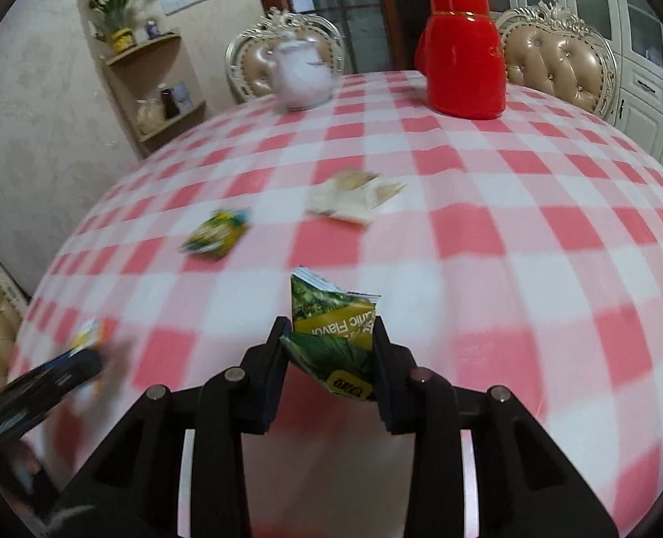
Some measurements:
1. Find the depth of the point at 168,217.
The estimated depth of the point at 168,217 from the camera is 316 mm.
2. How far is the point at 167,356 from me, looking through this camera?
From where the picture was taken, the point at 167,356 is about 176 mm away.
3. Work out how far the point at 301,387 is from the camera's viewpoint.
The camera depth at the point at 301,387 is 147 mm.
4. How far is it from the point at 447,461 over to the point at 167,356?
The straight-line distance between the point at 447,461 and the point at 167,356 is 204 mm.
5. what is distance of the point at 314,331 to the camera
From the lens, the point at 314,331 is about 108 mm away.
6. Please tell me the depth of the point at 143,220 as seen from the camera.
The point at 143,220 has a depth from the camera of 335 mm.
